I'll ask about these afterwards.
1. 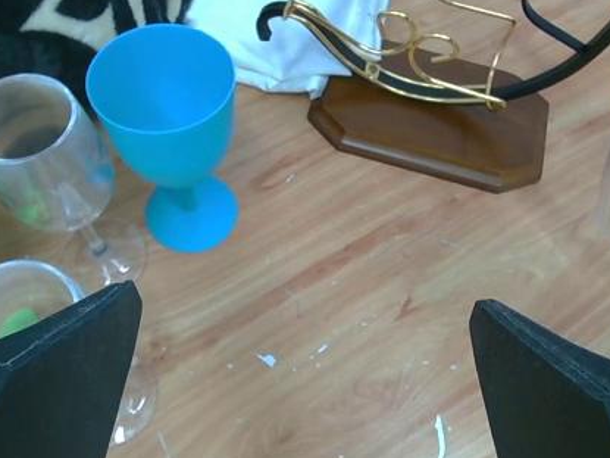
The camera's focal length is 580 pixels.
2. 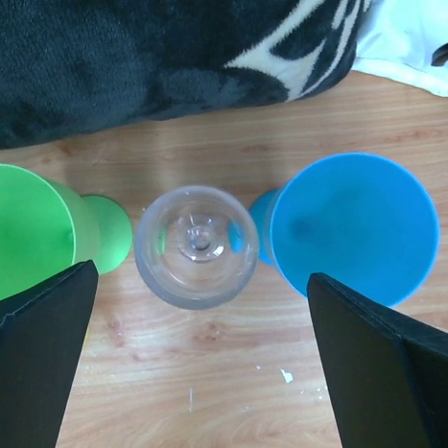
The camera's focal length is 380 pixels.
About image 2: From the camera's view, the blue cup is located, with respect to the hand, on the right.
